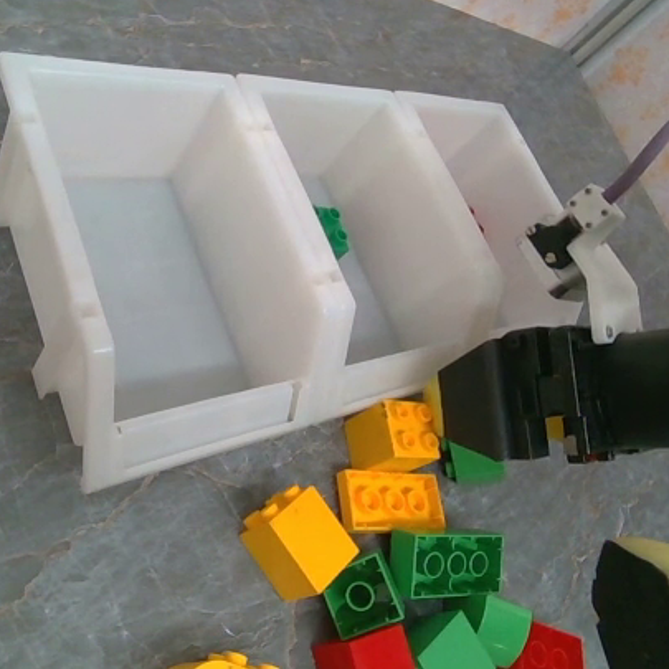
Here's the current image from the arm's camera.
<question>Which horizontal direction in the image must a gripper holding the small orange-yellow rectangular plastic brick at (296, 537) go to deliver it to the green lego at (455, 666), right or left?</question>
<answer>right</answer>
<question>To move the green lego at (455, 666) off the picture by the shortest route, should it be slid right or left?</question>
<answer>right</answer>
